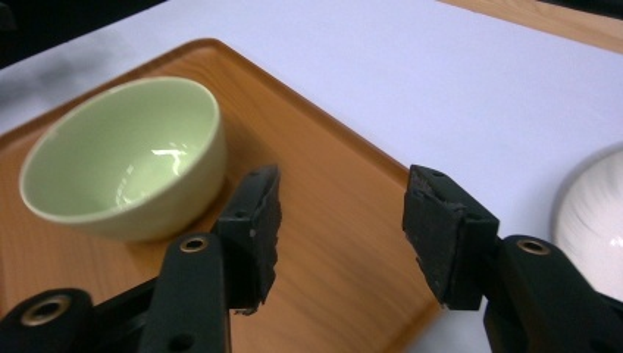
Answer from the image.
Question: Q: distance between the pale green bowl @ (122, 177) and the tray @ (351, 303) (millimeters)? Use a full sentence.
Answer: In the real scene, the pale green bowl @ (122, 177) and the tray @ (351, 303) are separated by 200 millimeters, point to point.

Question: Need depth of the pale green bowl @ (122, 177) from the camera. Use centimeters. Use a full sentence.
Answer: From where the picture was taken, the pale green bowl @ (122, 177) is about 25.2 centimeters away.

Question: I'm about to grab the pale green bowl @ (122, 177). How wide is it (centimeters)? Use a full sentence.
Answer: The width across the pale green bowl @ (122, 177) works out to 12.4 centimeters.

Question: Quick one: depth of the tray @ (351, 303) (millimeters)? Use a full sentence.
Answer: The tray @ (351, 303) appears at a camera distance of 178 millimeters.

